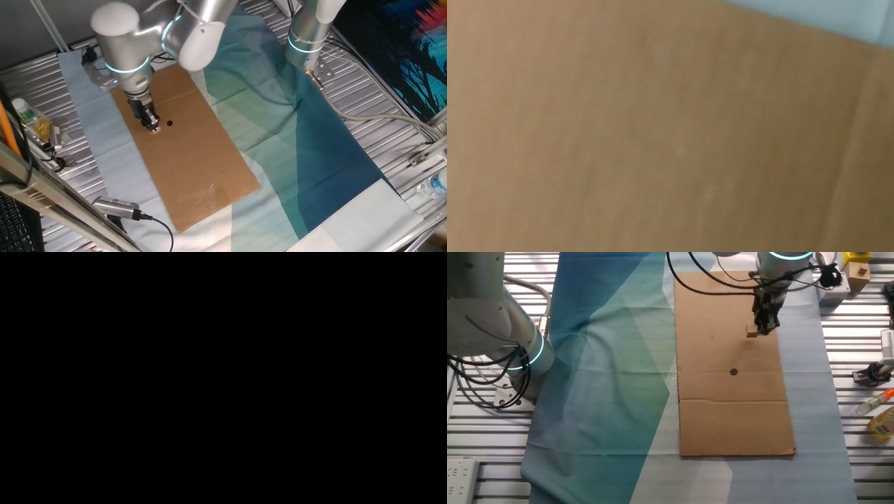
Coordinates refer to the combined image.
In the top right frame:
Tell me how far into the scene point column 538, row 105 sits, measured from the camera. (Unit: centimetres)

That's 30.4 centimetres.

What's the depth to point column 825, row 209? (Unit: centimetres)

I'd estimate 28.0 centimetres.

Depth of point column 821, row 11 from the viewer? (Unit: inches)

Estimated at 11.5 inches.

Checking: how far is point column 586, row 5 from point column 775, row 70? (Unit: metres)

Approximately 0.075 metres.

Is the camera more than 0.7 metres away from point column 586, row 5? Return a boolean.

False

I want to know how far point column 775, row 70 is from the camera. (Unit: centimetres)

About 28.8 centimetres.

